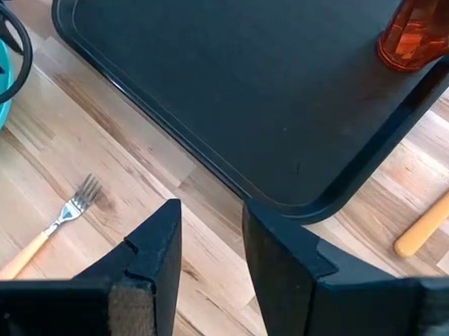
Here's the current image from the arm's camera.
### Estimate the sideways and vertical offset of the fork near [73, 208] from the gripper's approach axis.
14.8 cm left and 14.8 cm down

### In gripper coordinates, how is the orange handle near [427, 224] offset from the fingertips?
24.5 cm right, 13.2 cm down and 19.8 cm forward

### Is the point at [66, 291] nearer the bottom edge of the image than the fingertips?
Yes

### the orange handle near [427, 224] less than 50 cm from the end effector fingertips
Yes

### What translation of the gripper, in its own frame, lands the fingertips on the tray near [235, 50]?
5.2 cm right, 3.5 cm up and 33.8 cm forward

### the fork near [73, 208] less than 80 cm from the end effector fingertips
Yes

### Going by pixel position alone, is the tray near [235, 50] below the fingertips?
No

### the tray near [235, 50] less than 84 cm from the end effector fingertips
Yes

